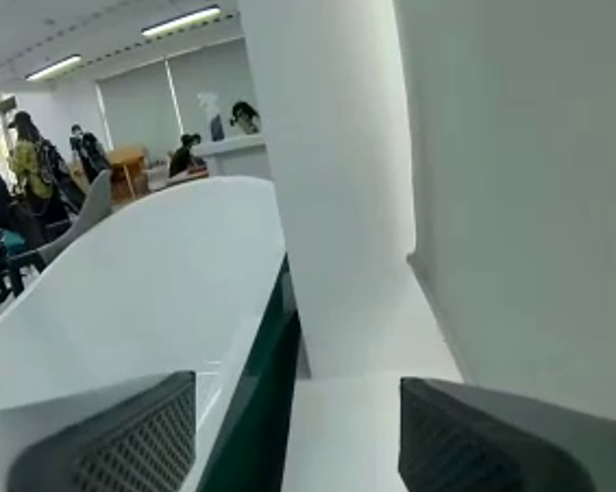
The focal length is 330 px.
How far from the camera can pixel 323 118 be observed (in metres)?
0.356

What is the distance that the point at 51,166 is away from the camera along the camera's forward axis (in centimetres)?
244.8

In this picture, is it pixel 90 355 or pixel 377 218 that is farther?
pixel 90 355

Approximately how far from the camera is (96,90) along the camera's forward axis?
4907 mm

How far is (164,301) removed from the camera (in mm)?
892

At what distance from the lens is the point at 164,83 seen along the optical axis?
503.5cm

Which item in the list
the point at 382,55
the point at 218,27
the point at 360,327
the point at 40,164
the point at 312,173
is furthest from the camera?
the point at 218,27

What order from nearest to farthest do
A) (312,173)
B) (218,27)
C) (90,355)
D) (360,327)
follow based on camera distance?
(312,173), (360,327), (90,355), (218,27)

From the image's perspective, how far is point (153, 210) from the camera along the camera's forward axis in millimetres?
931

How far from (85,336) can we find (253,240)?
49.1cm

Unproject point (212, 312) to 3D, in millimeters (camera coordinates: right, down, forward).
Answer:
(-271, 192, 918)

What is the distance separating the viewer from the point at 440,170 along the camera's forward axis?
0.267 metres

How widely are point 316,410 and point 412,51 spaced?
17.70 inches

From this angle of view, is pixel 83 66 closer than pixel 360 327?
No

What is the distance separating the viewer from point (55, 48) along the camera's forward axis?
348.5 centimetres

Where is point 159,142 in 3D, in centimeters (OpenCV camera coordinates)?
(-269.7, -185.3, 549.6)

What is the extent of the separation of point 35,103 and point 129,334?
6805 millimetres

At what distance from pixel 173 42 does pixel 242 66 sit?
50.53 inches

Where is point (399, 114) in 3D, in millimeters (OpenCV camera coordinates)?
(103, -145, 342)

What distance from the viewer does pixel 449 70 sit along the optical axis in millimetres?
202

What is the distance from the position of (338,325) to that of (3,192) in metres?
2.603

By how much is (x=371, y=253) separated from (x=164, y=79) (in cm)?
598.7
